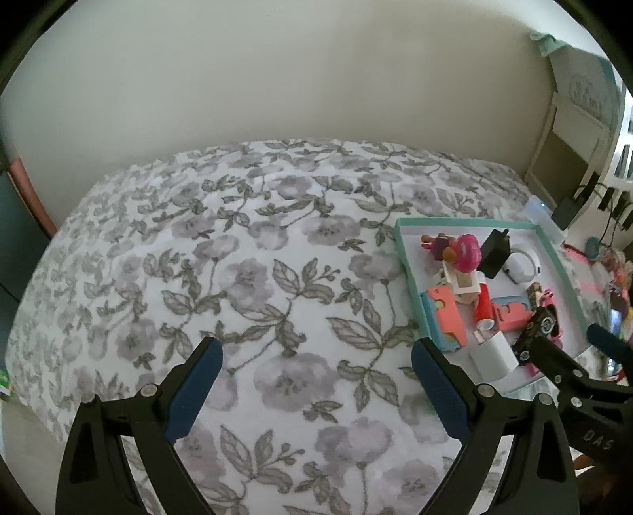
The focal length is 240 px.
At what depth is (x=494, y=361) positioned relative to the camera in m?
0.173

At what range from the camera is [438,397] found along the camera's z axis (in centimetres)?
7.9

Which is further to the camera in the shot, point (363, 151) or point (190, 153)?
point (190, 153)

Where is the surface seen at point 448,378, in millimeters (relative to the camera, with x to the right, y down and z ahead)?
(50, 39, 74)

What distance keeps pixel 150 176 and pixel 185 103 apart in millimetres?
206

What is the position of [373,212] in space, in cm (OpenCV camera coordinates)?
(8.4, -8.8, 34.0)

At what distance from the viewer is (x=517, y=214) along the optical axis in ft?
1.132

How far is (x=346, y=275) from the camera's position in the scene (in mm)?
282

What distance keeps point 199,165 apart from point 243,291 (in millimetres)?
363

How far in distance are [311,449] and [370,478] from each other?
0.204ft

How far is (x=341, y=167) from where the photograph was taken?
0.413m

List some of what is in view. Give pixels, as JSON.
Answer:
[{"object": "tray", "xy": [407, 253]}]

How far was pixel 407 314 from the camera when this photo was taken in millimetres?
249

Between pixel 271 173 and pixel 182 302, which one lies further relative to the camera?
pixel 271 173

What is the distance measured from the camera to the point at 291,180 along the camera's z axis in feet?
1.270

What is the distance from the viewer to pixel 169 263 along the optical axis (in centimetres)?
30.2

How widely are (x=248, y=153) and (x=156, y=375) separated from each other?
45.2 centimetres

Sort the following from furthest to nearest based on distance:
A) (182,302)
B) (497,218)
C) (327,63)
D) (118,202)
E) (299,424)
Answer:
(118,202) > (327,63) > (497,218) > (182,302) > (299,424)
